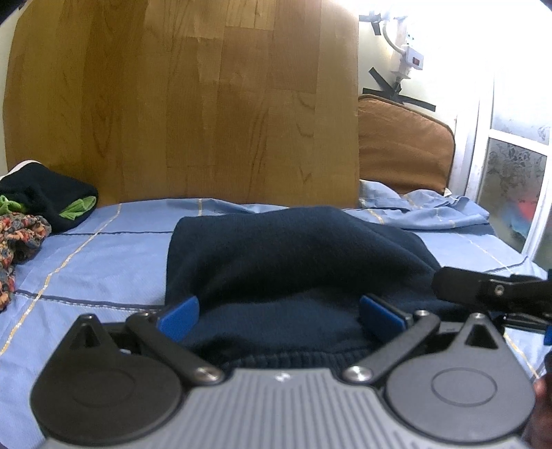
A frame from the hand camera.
the spot at pixel (394, 220) observed depth: 433 mm
more distant of the spot at pixel (310, 91) / the spot at pixel (451, 111): the spot at pixel (451, 111)
depth of the spot at pixel (308, 134): 477 mm
direct distance the spot at pixel (394, 220)–the spot at pixel (451, 111): 418 mm
shallower of the spot at pixel (163, 130) and the spot at pixel (257, 245): the spot at pixel (257, 245)
